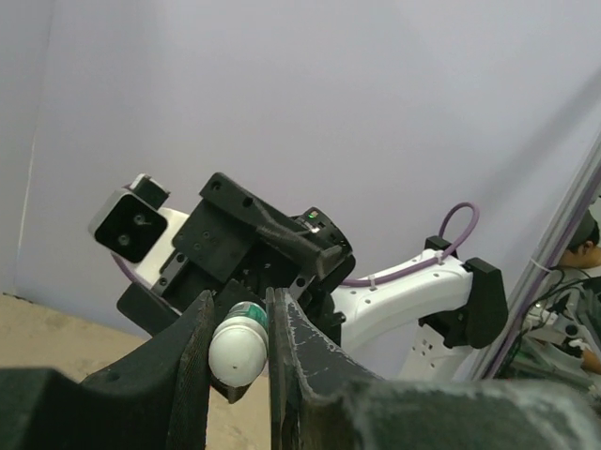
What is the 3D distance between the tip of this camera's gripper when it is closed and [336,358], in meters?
0.064

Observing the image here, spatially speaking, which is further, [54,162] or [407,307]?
[54,162]

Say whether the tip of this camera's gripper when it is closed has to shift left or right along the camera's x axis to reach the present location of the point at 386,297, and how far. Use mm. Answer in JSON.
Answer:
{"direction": "right", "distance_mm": 108}

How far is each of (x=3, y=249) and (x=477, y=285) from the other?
87.7 cm

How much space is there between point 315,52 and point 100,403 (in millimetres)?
767

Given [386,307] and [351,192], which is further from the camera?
[351,192]

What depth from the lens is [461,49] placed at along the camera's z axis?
731 mm

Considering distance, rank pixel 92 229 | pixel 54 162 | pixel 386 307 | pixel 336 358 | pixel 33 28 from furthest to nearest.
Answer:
pixel 54 162, pixel 33 28, pixel 386 307, pixel 92 229, pixel 336 358

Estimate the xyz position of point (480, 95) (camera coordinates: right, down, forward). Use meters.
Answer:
(0.324, -0.235, 0.753)

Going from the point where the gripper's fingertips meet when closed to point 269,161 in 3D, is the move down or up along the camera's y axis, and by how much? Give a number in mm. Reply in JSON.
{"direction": "up", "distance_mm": 149}

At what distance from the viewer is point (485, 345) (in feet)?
1.692

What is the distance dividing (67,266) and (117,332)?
7.34 inches

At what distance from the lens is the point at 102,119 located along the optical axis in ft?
2.505

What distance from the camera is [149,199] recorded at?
28.8cm

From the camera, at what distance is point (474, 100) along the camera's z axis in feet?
2.479

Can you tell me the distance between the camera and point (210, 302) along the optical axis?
13.2cm

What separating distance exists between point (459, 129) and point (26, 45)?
79.8cm

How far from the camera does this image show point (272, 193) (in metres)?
0.805

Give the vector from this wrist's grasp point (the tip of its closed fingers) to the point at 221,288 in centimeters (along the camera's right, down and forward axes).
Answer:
(-3.4, 1.7, 12.1)

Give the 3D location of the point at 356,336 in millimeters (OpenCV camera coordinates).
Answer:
(56, 112, 411)

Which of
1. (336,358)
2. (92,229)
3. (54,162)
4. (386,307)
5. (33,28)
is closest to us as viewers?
(336,358)

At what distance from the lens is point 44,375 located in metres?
0.033

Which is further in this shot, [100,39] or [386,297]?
[100,39]

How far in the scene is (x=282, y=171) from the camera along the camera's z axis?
0.791 meters

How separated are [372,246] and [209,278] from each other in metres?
0.590

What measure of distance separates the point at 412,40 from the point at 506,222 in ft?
1.290

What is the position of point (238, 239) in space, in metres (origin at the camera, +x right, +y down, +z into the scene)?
(-0.041, 0.010, 0.262)
